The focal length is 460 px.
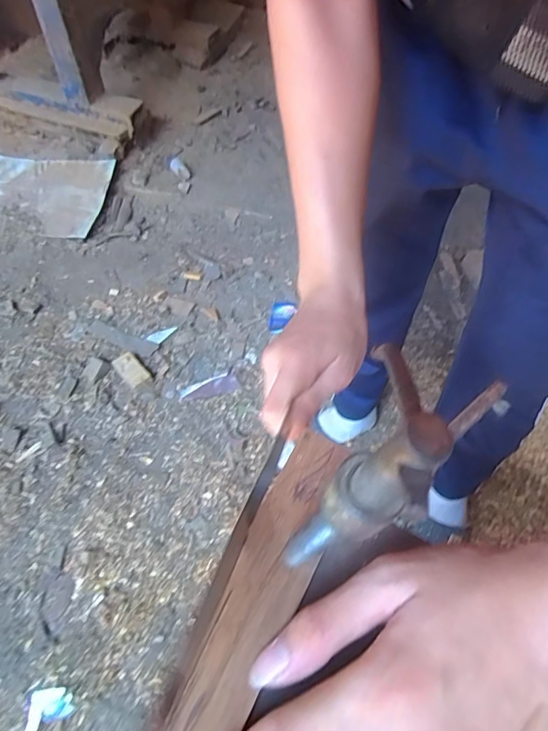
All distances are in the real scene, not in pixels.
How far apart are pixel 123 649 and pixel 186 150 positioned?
5.315 feet

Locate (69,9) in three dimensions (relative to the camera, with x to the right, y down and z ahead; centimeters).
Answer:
(-65.5, -113.9, 146.4)

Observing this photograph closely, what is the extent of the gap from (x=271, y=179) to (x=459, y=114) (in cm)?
125.2

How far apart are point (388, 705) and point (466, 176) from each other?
1.490 ft

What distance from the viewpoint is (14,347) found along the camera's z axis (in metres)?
1.288

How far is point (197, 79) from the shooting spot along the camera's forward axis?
6.626 feet

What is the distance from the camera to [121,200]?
1621 mm

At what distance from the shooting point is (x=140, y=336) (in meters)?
1.270

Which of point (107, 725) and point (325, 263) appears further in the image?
point (107, 725)

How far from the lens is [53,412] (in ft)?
3.847

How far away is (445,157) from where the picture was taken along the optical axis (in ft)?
1.496

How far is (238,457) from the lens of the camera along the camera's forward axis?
1.058 metres

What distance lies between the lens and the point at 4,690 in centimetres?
86.8

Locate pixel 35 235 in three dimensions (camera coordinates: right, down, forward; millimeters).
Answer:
(-806, -441, 1550)

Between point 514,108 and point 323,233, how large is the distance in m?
0.227

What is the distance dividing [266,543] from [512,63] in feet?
1.340

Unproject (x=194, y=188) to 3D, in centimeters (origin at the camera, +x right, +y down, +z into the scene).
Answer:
(-28.1, -62.7, 162.4)

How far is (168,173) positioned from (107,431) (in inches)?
41.29

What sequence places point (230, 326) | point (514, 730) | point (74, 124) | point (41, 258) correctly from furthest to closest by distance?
point (74, 124) > point (41, 258) > point (230, 326) > point (514, 730)

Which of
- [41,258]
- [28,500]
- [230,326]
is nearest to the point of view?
[28,500]

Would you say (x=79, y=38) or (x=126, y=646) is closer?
(x=126, y=646)

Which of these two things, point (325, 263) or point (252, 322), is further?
point (252, 322)

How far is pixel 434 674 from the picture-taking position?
161 mm
